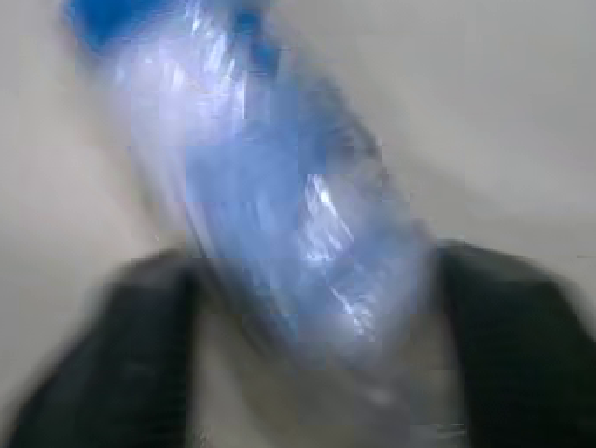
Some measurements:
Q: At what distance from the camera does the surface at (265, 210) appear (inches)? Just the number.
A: 3.5
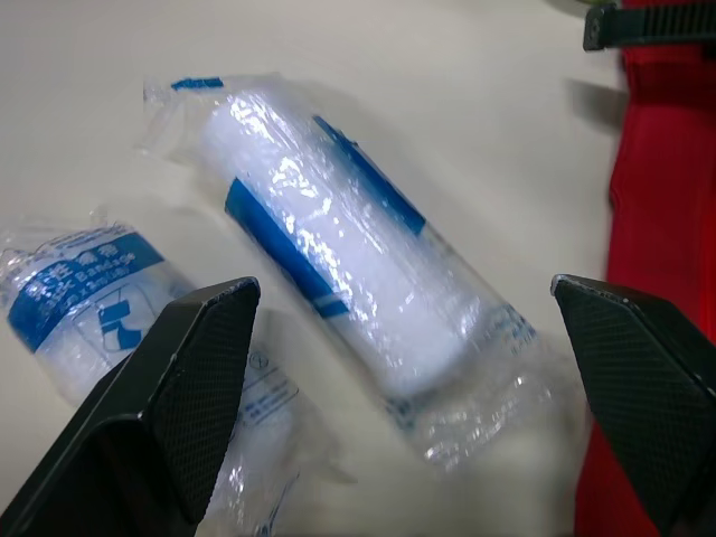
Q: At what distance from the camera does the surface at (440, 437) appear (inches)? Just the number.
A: 4.2
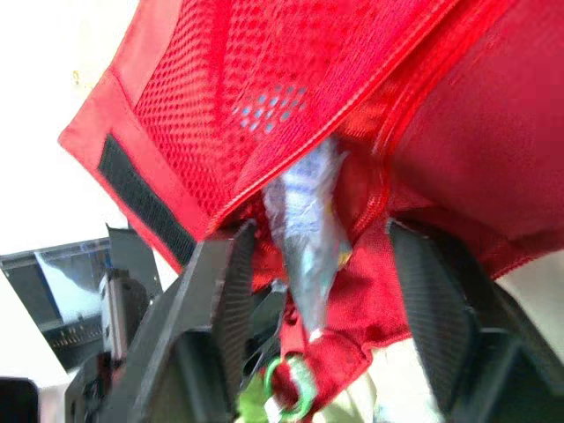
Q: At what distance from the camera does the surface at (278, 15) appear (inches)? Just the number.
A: 3.2
